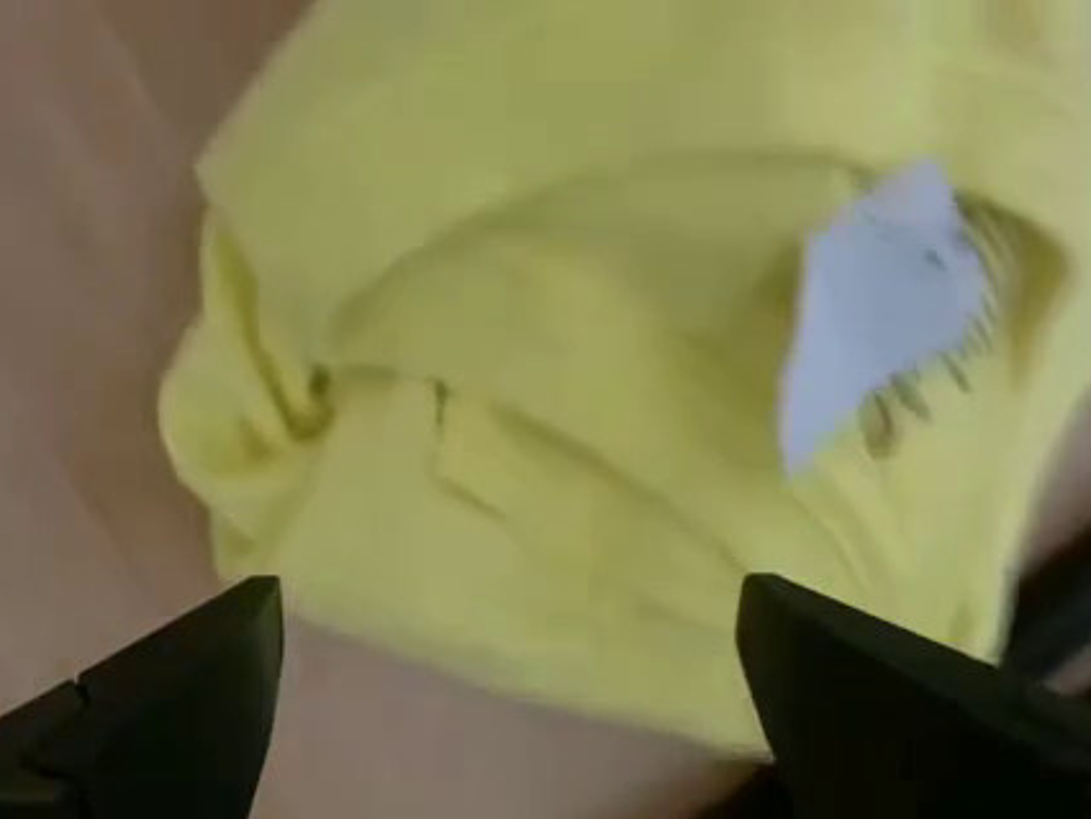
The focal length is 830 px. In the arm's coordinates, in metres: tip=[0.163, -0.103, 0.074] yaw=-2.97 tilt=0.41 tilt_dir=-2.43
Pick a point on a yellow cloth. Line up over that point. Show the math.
Yellow cloth: at (522, 181)
Going straight down, the gripper lands at: (389, 529)
Offset right in the picture ≈ 0.018 m
Offset up in the picture ≈ 0.061 m
Picture right, in the arm's axes = (cos(yaw), sin(yaw)) = (cos(-2.97), sin(-2.97)) = (-0.985, -0.171)
Picture up, in the arm's axes = (-sin(yaw), cos(yaw)) = (0.171, -0.985)
Move = offset right × picture right + offset up × picture up = 0.018 × (-0.985, -0.171) + 0.061 × (0.171, -0.985) = (-0.007, -0.063) m
New position = tip + move = (0.163, -0.103) + (-0.007, -0.063) = (0.156, -0.166) m
Length of the move = √((-0.007)² + (-0.063)²) = 0.063 m
Lined up before the move (within 0.02 m)? 0.063 ≥ 0.02, so no
